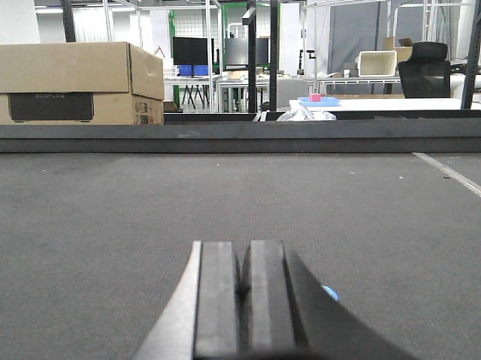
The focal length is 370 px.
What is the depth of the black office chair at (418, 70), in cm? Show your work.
True size ~ 34.5 cm
Endpoints: (398, 70), (450, 70)
Apparent size = 450 - 398 = 52 px
Distance = focal length * true size / apparent size = 370 * 34.5 / 52 = 245.5 cm
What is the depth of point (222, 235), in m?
0.531
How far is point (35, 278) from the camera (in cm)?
43.6
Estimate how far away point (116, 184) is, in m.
0.765
